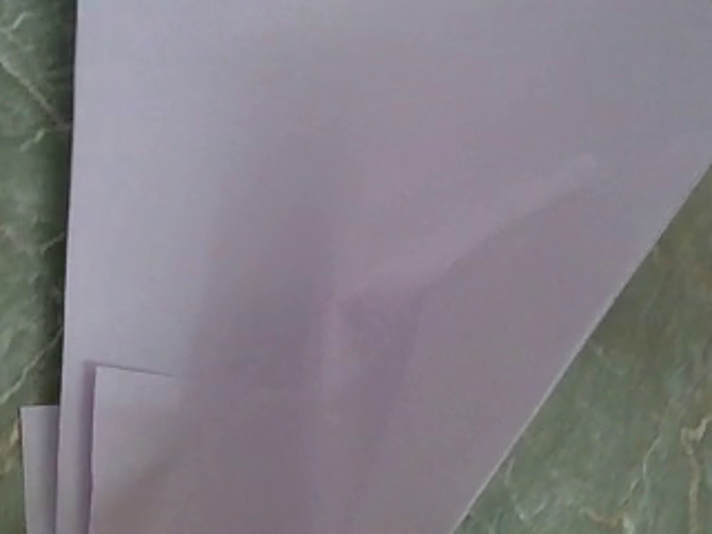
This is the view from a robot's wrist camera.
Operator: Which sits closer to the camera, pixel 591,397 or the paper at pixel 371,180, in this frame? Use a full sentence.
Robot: Of pixel 591,397 and the paper at pixel 371,180, the lower depth value goes to the paper at pixel 371,180.
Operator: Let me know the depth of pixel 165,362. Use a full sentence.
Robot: Measured from the camera, pixel 165,362 is 100 mm away.
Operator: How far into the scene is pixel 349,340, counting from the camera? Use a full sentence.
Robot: Pixel 349,340 appears at a camera distance of 120 mm.
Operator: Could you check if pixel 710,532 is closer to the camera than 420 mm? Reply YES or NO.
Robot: YES
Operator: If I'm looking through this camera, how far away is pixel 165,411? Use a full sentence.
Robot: The range from the camera to pixel 165,411 is 98 mm.
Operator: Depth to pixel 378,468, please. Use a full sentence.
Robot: The z-distance from the camera to pixel 378,468 is 118 mm.
